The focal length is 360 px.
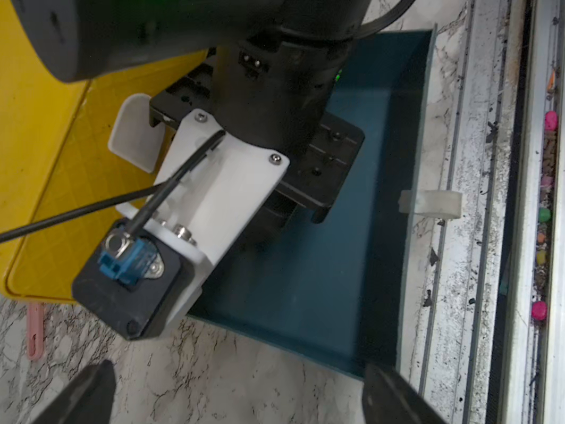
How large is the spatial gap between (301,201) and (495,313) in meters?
0.215

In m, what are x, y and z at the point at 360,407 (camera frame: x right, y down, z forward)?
(0.055, 0.135, 0.293)

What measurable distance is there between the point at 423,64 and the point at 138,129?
0.179m

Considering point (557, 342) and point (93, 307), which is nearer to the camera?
point (93, 307)

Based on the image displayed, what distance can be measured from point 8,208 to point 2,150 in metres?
0.038

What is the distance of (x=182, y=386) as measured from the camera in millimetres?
342

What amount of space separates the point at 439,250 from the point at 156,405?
28.8 centimetres

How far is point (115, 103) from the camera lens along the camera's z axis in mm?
175

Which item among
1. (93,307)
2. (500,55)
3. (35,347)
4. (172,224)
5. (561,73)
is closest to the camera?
(93,307)

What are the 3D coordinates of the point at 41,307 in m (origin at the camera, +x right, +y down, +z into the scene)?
(-0.305, 0.113, 0.426)

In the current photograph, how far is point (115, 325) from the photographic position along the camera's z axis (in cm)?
12.4

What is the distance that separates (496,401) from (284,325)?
0.152 meters

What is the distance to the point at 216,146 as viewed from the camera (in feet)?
0.495

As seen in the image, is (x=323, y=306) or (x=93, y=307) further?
(x=323, y=306)

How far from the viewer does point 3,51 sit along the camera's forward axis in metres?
0.202

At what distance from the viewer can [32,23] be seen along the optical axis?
2.81 inches

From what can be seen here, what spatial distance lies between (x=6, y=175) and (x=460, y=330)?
0.320 m

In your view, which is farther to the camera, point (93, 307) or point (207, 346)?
point (207, 346)

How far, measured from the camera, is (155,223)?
13.3 cm

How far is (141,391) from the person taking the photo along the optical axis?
1.162ft

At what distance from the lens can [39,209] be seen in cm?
15.2

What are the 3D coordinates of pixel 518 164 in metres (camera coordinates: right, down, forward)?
(0.181, -0.037, 0.306)

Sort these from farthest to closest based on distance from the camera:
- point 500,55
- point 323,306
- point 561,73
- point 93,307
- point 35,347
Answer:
point 35,347 > point 500,55 > point 561,73 > point 323,306 > point 93,307
